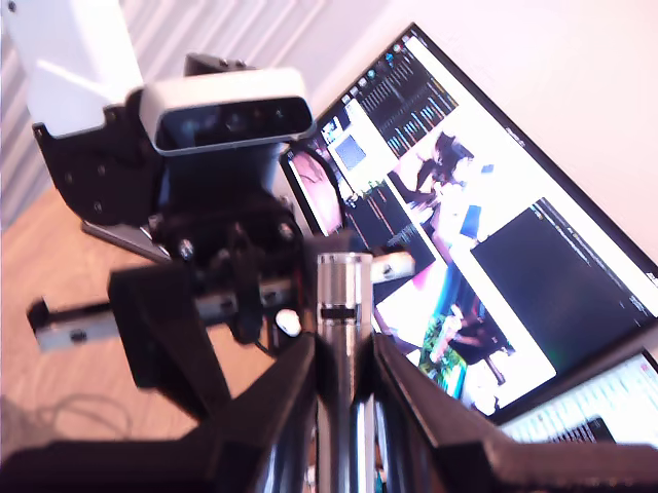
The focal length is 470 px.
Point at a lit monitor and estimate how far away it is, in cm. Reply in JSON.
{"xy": [514, 268], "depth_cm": 61.9}
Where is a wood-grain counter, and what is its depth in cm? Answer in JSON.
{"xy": [62, 256], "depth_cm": 59.2}
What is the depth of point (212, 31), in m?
0.823
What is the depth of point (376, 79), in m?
0.846
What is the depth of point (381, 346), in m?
0.118
